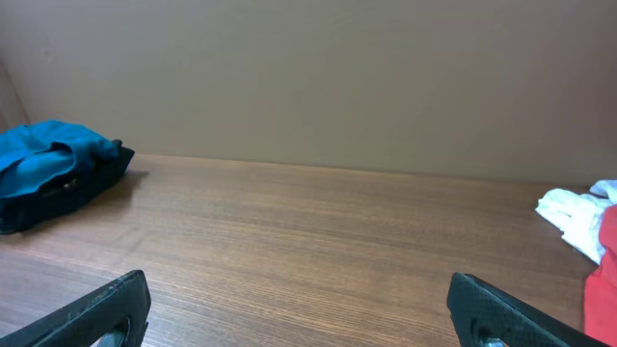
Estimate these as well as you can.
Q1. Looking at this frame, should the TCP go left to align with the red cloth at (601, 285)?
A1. Nope

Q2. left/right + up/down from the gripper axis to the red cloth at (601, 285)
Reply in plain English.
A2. The sideways and vertical offset from the gripper's axis to the red cloth at (601, 285) is 30.6 cm to the right and 17.0 cm down.

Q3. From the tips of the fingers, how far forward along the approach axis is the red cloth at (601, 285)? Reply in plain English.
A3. The approach-axis offset between the TCP and the red cloth at (601, 285) is 17.5 cm.

